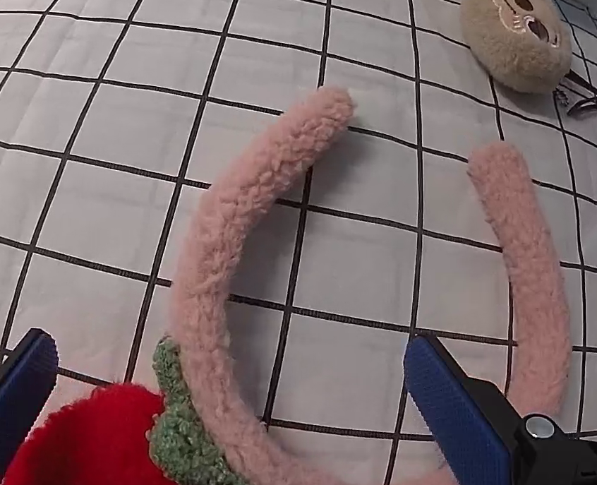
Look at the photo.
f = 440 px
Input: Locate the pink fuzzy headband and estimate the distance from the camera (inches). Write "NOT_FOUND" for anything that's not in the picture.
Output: (225, 277), 5 inches
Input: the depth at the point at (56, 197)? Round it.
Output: Around 6 inches.
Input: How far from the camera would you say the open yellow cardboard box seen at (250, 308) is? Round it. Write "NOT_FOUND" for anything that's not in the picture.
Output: NOT_FOUND
